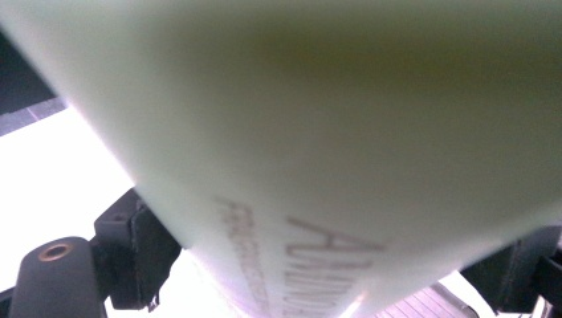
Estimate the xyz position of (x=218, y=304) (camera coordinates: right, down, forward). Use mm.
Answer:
(-56, 130, 255)

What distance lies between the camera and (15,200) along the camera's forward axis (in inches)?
12.02

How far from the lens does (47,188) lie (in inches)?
12.46

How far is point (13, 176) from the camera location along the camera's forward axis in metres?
0.32

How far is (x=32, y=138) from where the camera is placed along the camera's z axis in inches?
14.13

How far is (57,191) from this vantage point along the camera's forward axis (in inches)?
12.43

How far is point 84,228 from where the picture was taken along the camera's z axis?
0.955ft

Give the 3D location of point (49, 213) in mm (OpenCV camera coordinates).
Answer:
(-241, 58, 299)

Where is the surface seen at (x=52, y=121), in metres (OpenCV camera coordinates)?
(-0.302, -0.050, 0.379)

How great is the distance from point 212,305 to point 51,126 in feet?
1.04

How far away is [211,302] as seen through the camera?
0.839 ft

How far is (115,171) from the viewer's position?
33.6cm

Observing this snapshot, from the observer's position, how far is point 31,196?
12.18 inches
